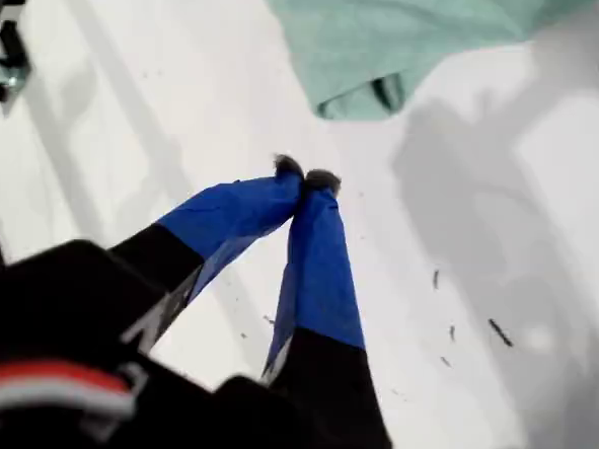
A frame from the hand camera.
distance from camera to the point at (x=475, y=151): 276 mm
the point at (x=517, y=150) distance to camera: 260 mm
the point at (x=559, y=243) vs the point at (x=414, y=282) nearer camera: the point at (x=559, y=243)
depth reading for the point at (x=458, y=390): 291 mm
